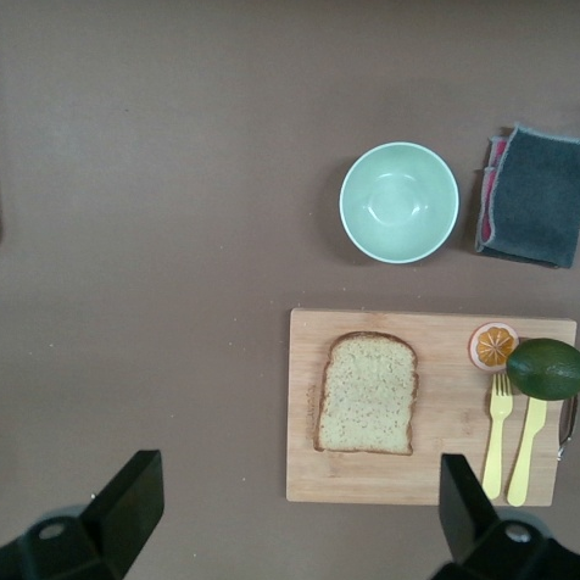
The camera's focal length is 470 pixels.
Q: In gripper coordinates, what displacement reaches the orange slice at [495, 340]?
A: Right by 19.4 cm / down by 3.7 cm / forward by 36.6 cm.
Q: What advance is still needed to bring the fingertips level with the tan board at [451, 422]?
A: Around 37.7 cm.
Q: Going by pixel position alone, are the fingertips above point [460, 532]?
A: Yes.
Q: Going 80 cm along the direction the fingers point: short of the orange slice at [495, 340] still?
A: No.
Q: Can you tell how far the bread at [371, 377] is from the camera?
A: Around 53.3 cm.
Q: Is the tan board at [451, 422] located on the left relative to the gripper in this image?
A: No.
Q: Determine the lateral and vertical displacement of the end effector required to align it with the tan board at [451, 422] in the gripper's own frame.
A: Right by 14.9 cm / down by 13.7 cm.
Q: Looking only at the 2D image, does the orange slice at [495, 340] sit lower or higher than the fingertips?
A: Higher.
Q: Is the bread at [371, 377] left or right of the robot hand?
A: Right.
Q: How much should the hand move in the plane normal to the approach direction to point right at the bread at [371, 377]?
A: Right by 5.3 cm / down by 7.7 cm.
